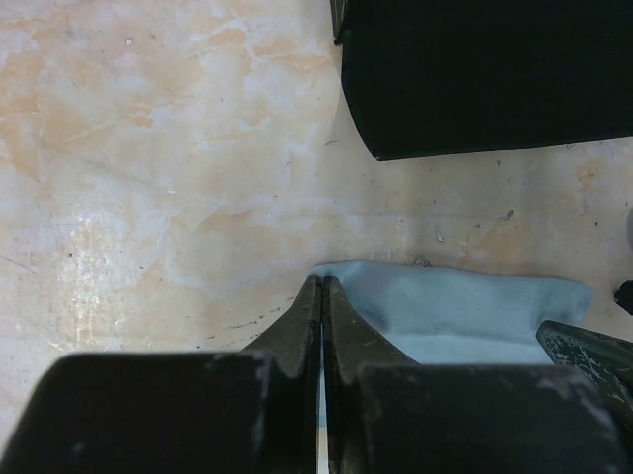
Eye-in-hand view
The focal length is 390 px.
Query: Not the pixel distance, the real one: how far is the spot at (37, 90) from the spot at (367, 221)? I need it in cm. Answer in JSON.
Result: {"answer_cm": 13.1}
Query: Check whether the distance from the camera to the spot at (614, 199) is below 22 centimetres. Answer in JSON.
Result: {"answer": true}
Query: distance from camera to the spot at (37, 90)? I need it in cm. Answer in JSON.
Result: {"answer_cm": 13.8}
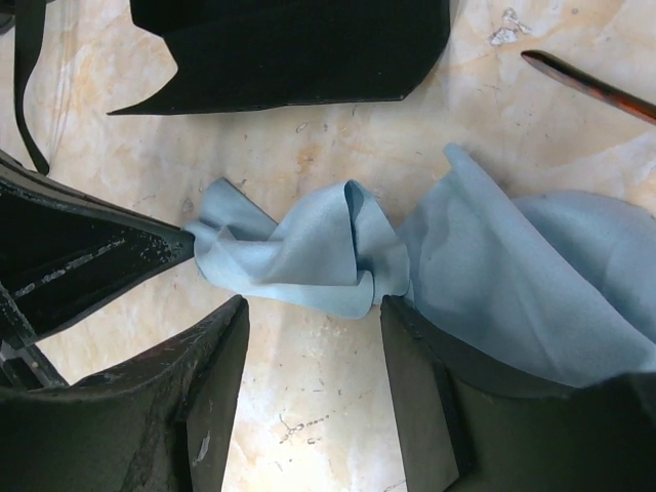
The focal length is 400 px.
Query: Not the pixel distance, the real one: how far is the spot at (169, 359) from the spot at (190, 228)? I need it in cm. Answer in JSON.
Result: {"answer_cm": 13.3}
Query: Check whether the distance from the camera to the spot at (169, 359) is below 20 centimetres. Answer in JSON.
Result: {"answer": true}
Query: distance from camera to the spot at (527, 217)? I need it in cm. Answer in JSON.
Result: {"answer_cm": 12.2}
